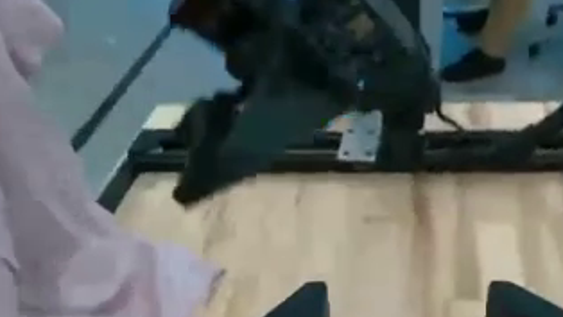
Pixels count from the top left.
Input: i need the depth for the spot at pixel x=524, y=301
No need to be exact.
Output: Roughly 9 cm.
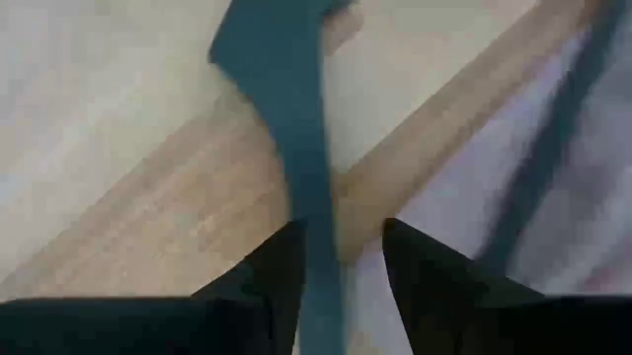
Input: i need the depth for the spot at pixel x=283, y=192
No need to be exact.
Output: Roughly 15 cm.
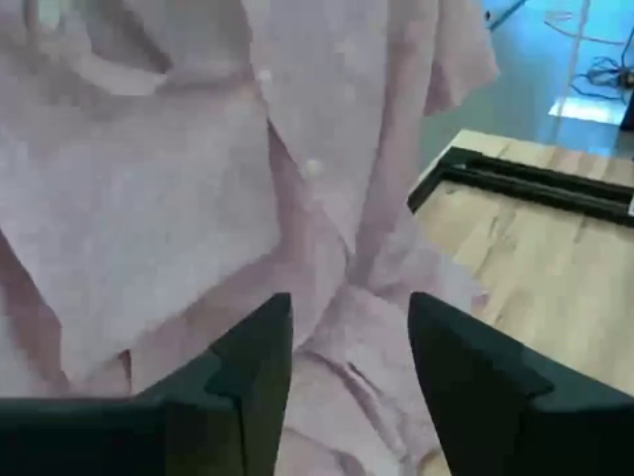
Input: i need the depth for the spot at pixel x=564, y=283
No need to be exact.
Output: Roughly 57 cm.
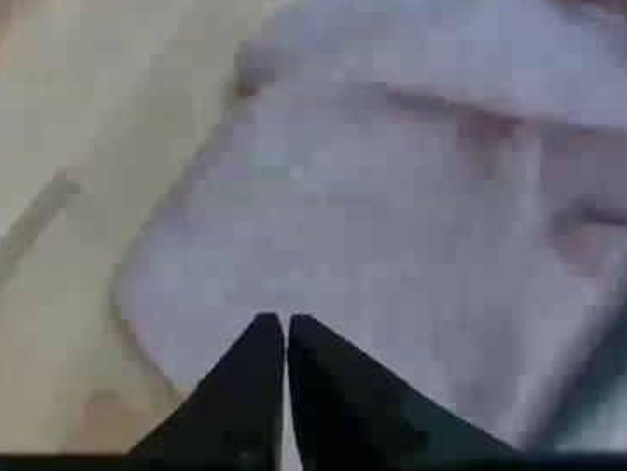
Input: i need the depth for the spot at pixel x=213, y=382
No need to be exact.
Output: Roughly 7 cm.
